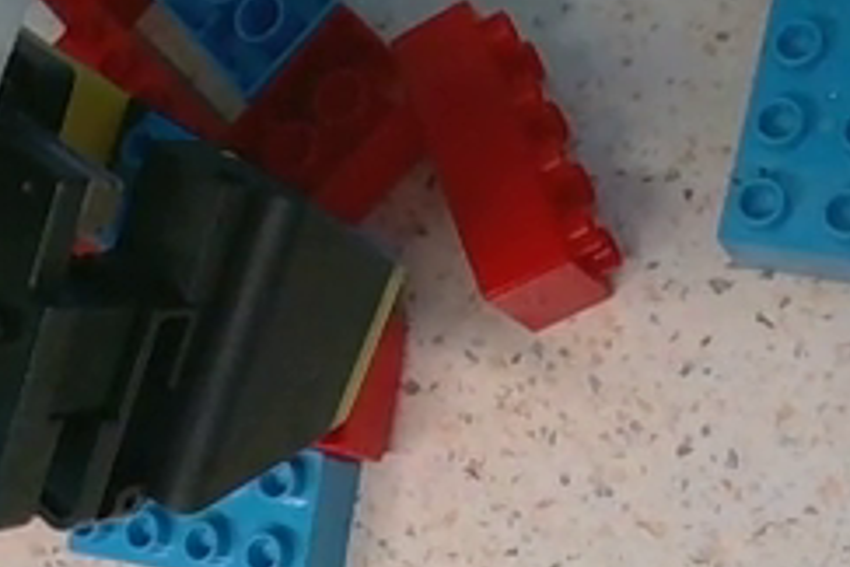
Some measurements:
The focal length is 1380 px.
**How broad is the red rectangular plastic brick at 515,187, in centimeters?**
2.7 centimeters

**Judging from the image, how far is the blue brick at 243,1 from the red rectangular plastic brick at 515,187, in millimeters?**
91 millimeters

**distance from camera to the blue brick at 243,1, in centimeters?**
32.4 centimeters

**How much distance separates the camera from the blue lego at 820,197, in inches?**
10.1 inches

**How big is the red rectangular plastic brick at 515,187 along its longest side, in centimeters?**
6.8 centimeters

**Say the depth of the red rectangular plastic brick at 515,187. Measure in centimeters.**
27.4 centimeters

